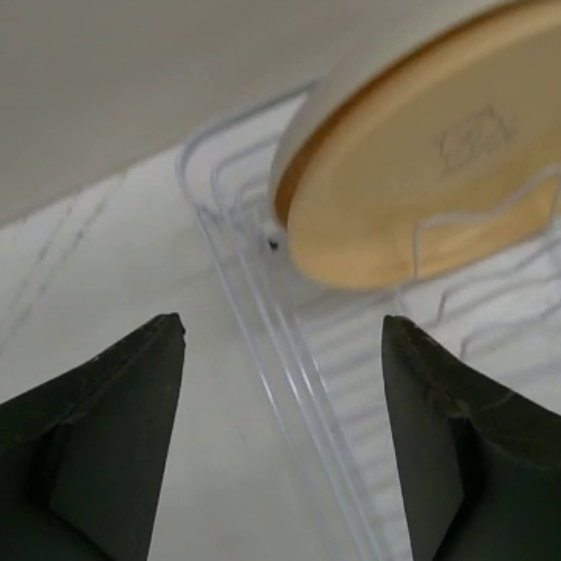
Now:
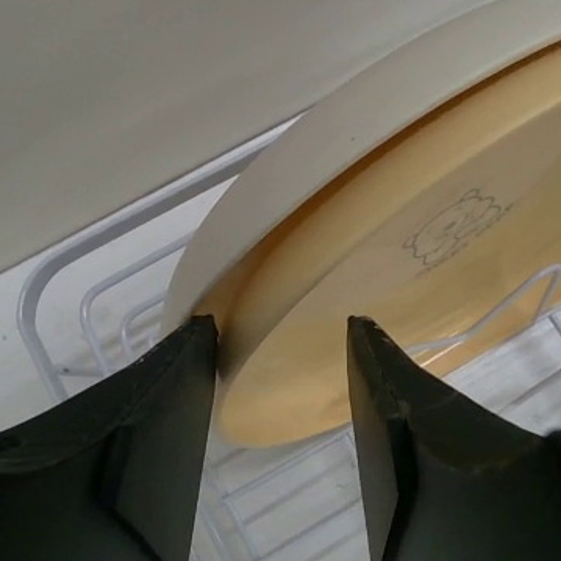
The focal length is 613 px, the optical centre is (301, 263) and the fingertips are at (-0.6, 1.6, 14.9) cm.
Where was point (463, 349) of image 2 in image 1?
[492, 236]
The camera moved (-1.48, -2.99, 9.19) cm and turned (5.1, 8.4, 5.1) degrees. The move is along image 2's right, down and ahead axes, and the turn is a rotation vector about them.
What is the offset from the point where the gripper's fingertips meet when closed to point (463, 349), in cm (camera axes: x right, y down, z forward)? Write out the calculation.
Same point in image 1: (492, 236)
Lens distortion: small
With the camera's turn undone = (492, 236) rotated by (-5.1, -8.4, -5.1) degrees = (396, 278)
Shift in y = 278 - 349 = -71 px
Pixels from centre = 278 - 263 = 15 px
Depth = (focal length * move down - pixels from centre * move ahead) / shift = (613 * (-2.99) - 15 * 9.19) / (-71) = (-1832.87 - 137.85) / (-71) = -1970.72 / (-71) = 27.8 cm
Right of the camera = (x - centre x) * depth / focal length = (463 - 301) * 27.8 / 613 = 7.3 cm
Down from the camera = (y - centre y) * depth / focal length = (349 - 263) * 27.8 / 613 = 3.9 cm
From the fingertips = (right, down, depth) - fingertips = (7.3, 3.9, 27.8) - (-0.6, 1.6, 14.9) = (7.9, 2.3, 12.9) cm
Between the fingers? no
